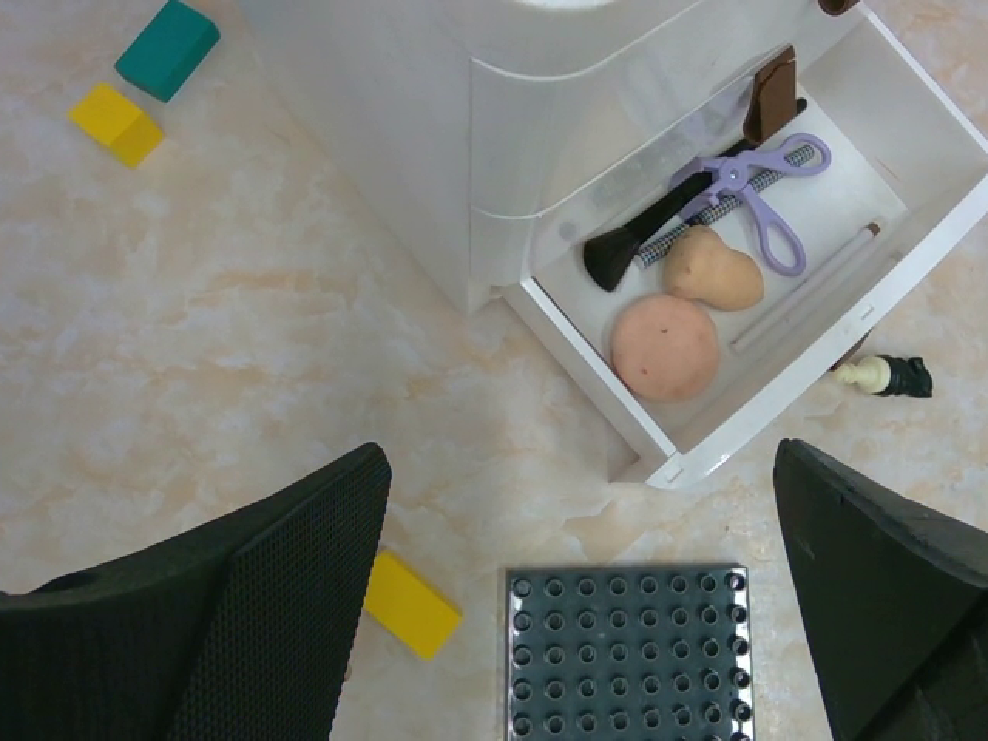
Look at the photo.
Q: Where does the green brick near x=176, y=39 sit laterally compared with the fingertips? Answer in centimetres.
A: 21.2 centimetres to the left
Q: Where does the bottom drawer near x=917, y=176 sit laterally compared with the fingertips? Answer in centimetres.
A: 19.5 centimetres to the right
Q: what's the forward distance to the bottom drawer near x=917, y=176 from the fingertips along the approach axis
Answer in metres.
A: 0.253 metres
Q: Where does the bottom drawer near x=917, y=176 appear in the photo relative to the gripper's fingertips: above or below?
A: above
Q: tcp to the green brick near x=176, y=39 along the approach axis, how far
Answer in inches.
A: 10.8 inches
